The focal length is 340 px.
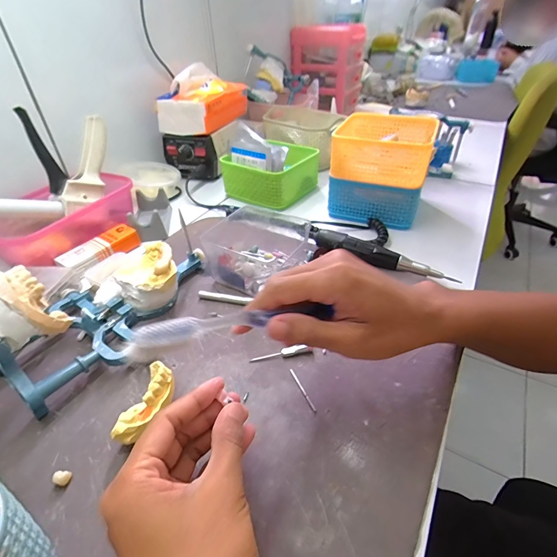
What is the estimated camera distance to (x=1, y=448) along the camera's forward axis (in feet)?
0.833

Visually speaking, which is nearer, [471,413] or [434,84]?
[471,413]

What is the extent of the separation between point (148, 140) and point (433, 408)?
2.283 feet

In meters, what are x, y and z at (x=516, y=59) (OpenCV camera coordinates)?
(0.986, -0.905, 1.388)

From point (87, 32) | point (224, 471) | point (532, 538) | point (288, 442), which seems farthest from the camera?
point (87, 32)

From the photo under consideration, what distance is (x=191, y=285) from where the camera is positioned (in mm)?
402

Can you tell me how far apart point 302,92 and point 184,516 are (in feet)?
2.962

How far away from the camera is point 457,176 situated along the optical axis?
62.0 cm

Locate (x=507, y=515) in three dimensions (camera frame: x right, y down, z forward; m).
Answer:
(0.300, 0.310, 0.438)

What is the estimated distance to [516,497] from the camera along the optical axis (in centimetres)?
58.1

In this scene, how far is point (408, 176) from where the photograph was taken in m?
0.435

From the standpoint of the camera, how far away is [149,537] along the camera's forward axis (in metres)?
0.156

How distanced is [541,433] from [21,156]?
1.117 metres

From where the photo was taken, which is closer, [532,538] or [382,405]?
[382,405]

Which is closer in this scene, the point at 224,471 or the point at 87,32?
the point at 224,471

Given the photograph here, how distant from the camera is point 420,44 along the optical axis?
1.759 metres

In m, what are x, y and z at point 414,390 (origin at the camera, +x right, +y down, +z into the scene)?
(0.116, 0.095, 0.284)

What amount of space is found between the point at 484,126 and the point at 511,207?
3.582ft

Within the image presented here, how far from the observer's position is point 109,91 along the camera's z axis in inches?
24.69

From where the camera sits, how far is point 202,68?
642 millimetres

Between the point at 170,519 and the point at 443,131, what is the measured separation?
712mm

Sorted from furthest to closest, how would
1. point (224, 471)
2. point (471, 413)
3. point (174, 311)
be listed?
point (471, 413) > point (174, 311) > point (224, 471)

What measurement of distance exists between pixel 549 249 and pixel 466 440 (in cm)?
131.3
